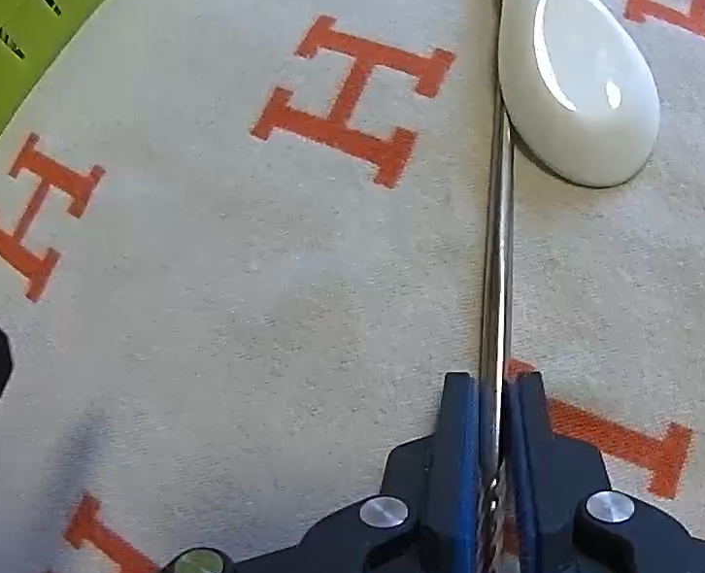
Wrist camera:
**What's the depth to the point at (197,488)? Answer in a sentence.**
The range from the camera to the point at (197,488) is 13.7 cm.

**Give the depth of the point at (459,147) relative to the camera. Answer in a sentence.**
Measured from the camera, the point at (459,147) is 14.7 cm away.

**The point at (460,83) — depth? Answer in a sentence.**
The distance between the camera and the point at (460,83) comes out to 15.3 cm.

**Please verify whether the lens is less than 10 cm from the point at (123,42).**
no

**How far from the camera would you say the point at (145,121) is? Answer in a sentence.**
Relative to the camera, the point at (145,121) sits at a depth of 17.4 cm.

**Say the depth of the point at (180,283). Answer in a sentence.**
The z-distance from the camera to the point at (180,283) is 15.4 cm.

